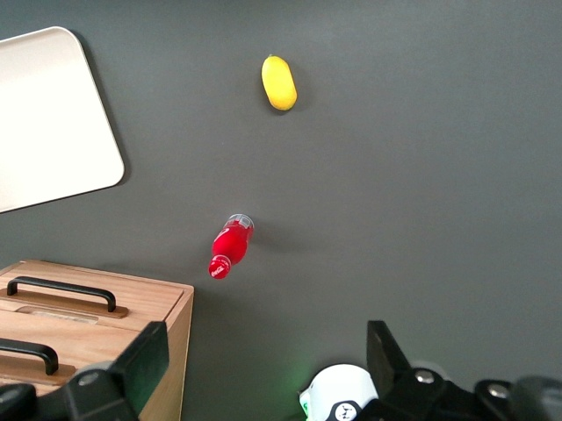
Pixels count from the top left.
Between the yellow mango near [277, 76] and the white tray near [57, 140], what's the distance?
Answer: 41.0 centimetres
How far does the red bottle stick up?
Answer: 19.2 centimetres
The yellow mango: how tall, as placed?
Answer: 6.3 centimetres
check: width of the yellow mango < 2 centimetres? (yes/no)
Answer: No
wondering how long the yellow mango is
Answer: 8.3 centimetres
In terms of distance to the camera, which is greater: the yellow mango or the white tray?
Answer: The white tray
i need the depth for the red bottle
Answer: 48.4 centimetres
